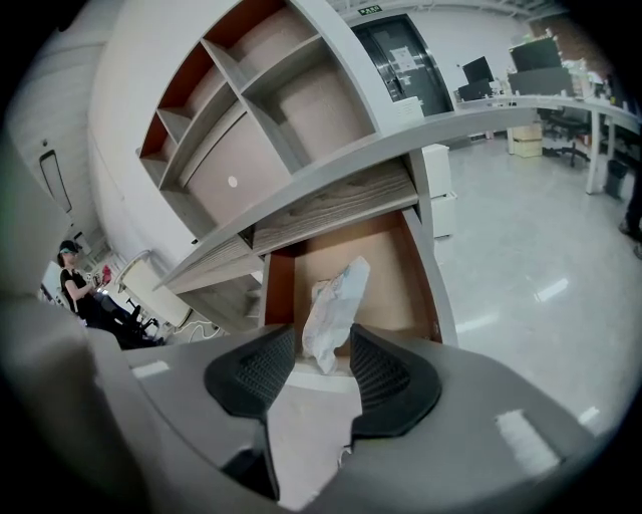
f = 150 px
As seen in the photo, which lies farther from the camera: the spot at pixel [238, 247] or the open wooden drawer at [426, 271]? The spot at pixel [238, 247]
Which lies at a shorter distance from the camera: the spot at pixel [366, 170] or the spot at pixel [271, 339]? The spot at pixel [271, 339]
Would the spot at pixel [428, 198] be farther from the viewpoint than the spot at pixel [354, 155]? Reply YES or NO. YES
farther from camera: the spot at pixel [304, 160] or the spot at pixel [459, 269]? The spot at pixel [459, 269]
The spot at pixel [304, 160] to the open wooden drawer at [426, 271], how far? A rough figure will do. ~506 mm
